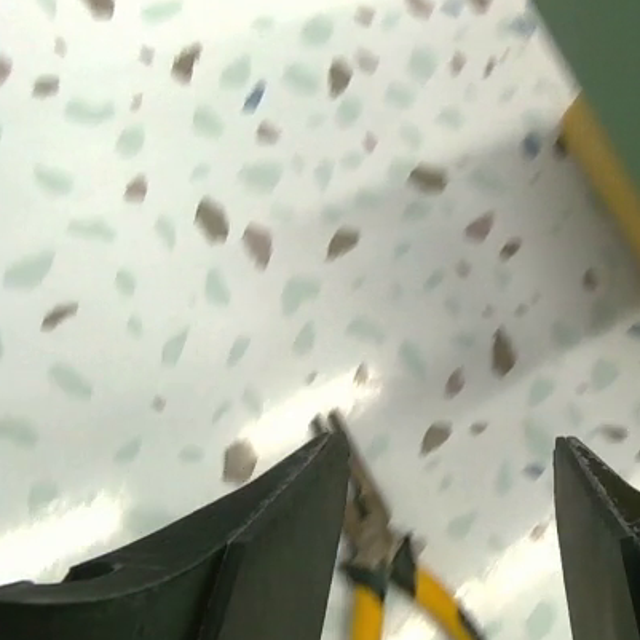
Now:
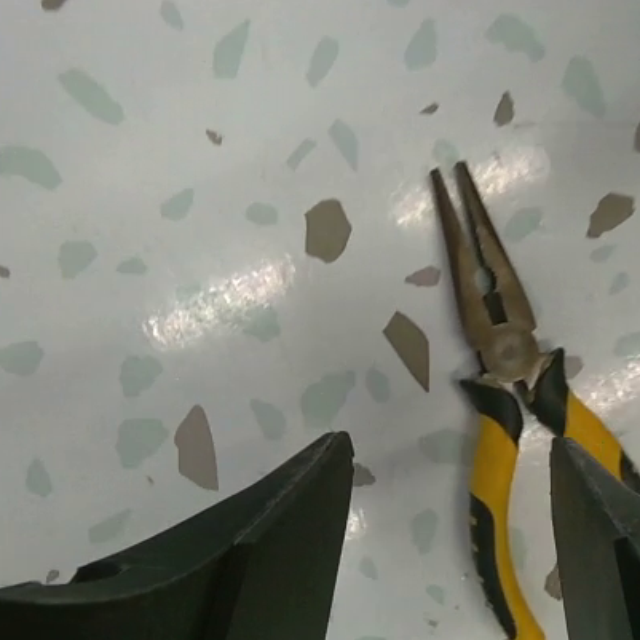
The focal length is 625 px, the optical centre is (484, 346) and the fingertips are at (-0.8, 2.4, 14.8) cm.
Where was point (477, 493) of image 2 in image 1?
out of view
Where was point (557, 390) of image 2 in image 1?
[409, 562]
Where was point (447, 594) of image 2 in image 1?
out of view
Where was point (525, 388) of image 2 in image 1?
[386, 563]
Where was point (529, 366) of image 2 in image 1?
[387, 547]
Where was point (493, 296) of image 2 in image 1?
[359, 499]
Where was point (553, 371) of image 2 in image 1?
[404, 548]
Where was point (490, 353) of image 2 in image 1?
[360, 541]
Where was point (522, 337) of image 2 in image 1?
[381, 527]
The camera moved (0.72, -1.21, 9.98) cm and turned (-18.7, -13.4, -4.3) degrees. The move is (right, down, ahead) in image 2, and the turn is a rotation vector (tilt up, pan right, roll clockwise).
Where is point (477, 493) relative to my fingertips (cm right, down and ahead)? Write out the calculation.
Same point in image 1: out of view, so can't triangulate
Depth ≈ 19.8 cm
Right of the camera = (x − centre x) × depth / focal length = (477 − 484) × 19.8 / 625 = -0.2 cm
Down from the camera = (y − centre y) × depth / focal length = (493 − 346) × 19.8 / 625 = 4.7 cm
From the fingertips = (right, down, depth) − fingertips = (-0.2, 4.7, 19.8) − (-0.8, 2.4, 14.8) = (0.6, 2.3, 5.0) cm
Is that point where the fingertips would close? no
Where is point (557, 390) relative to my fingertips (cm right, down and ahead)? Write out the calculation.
Same point in image 1: (409, 562)
Lens distortion: small
With the camera's turn undone = (409, 562) rotated by (18.7, 13.4, 4.3) degrees = (549, 349)
Disparity in y = 349 − 390 = -41 px
Pixels from centre = 349 − 346 = 3 px
Depth = (focal length × move down − pixels from centre × move ahead) / disparity = (625 × (-1.21) − 3 × 9.98) / (-41) = (-756.25 − 29.94) / (-41) = -786.19 / (-41) = 19.2 cm
Right of the camera = (x − centre x) × depth / focal length = (557 − 484) × 19.2 / 625 = 2.2 cm
Down from the camera = (y − centre y) × depth / focal length = (390 − 346) × 19.2 / 625 = 1.4 cm
From the fingertips = (right, down, depth) − fingertips = (2.2, 1.4, 19.2) − (-0.8, 2.4, 14.8) = (3.0, -1.0, 4.4) cm
Is that point where the fingertips would close? no
